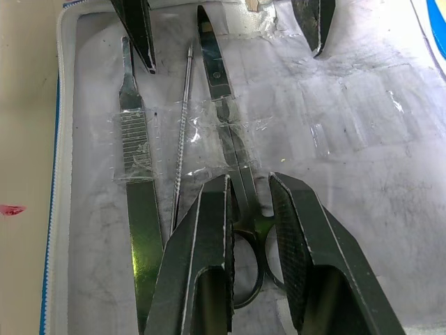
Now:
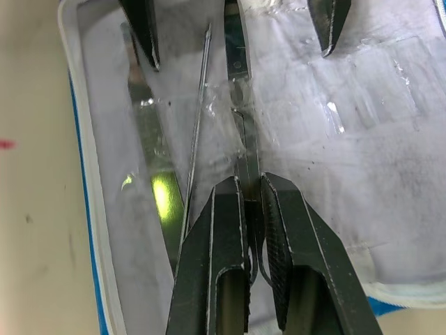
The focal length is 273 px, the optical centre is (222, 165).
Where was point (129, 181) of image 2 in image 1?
moved
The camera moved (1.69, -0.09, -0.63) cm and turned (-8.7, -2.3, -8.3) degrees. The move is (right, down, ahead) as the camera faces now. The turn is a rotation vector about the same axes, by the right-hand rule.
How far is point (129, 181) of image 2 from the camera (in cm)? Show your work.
Same point in image 1: it moved, so can't triangulate
Depth by eye ≈ 10.8 cm
